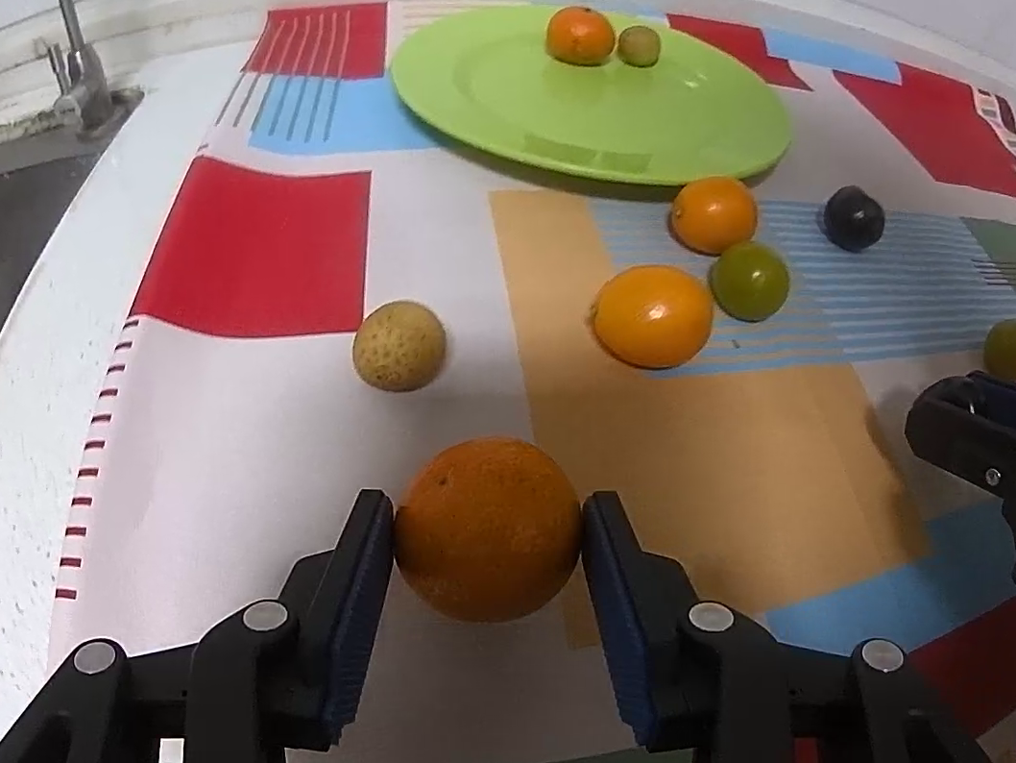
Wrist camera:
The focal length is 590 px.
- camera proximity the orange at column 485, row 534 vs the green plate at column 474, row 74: The orange
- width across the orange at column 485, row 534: 34 millimetres
